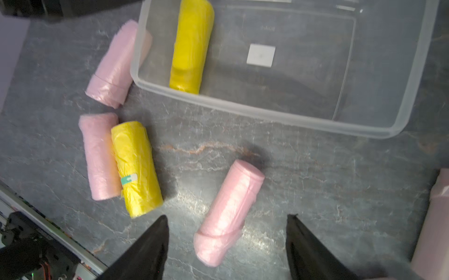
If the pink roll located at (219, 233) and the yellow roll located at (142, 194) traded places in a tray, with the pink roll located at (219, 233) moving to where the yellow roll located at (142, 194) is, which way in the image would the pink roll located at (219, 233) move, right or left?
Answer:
left
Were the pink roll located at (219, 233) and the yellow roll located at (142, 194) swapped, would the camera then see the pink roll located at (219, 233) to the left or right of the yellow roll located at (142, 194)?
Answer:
left
